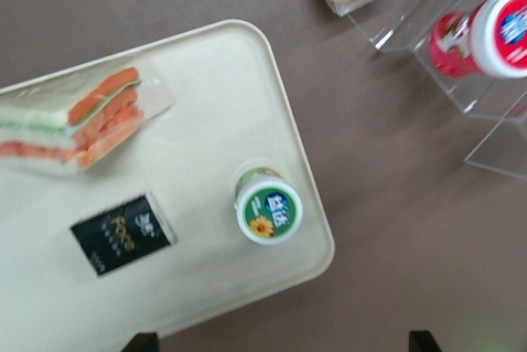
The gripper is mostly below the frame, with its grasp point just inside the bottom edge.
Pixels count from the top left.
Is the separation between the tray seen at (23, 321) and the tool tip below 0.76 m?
yes

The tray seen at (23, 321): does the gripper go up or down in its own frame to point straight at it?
down

